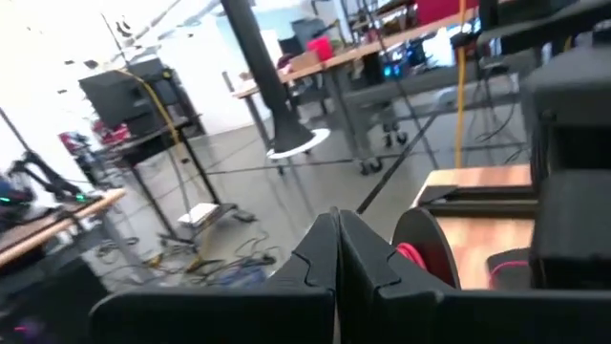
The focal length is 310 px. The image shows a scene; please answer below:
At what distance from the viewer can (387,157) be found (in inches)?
111.16

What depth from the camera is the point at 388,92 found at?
2.236 m

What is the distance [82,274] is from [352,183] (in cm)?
194.1

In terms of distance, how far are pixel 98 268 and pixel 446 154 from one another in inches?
104.53

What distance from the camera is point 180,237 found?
2619mm

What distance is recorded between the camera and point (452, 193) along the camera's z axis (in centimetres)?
57.1

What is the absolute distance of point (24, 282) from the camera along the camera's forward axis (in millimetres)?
1680

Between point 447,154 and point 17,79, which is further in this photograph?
point 17,79

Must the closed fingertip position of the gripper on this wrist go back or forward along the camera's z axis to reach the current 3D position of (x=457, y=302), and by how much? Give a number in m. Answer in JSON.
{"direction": "back", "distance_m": 0.075}

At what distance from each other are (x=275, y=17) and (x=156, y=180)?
9.940 ft

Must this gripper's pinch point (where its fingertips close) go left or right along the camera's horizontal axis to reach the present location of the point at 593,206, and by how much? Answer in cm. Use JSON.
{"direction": "right", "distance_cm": 7.5}

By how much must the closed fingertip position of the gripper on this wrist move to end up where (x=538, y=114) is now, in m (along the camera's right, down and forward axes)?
(0.100, -0.048, 0.036)

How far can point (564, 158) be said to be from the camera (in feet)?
0.477

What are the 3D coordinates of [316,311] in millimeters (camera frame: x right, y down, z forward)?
(1, 15, 34)

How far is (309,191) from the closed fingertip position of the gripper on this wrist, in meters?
2.666

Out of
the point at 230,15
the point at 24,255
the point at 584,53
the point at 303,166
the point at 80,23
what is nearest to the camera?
the point at 584,53

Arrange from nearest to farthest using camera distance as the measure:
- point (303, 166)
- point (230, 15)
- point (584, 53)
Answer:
point (584, 53) < point (230, 15) < point (303, 166)

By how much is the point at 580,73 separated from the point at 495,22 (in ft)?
2.426

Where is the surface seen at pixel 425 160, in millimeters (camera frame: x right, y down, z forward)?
(947, -121, 2490)

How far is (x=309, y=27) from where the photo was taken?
368.4 centimetres

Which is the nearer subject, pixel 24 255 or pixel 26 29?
pixel 24 255

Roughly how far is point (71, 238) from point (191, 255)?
801 millimetres

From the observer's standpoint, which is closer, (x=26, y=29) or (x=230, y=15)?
(x=230, y=15)

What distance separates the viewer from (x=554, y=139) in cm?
14.6

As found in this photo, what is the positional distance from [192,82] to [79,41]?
5.675 feet

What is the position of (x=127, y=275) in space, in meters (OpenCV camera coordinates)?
(-1.343, 0.748, 2.278)

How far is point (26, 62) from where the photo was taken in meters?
3.976
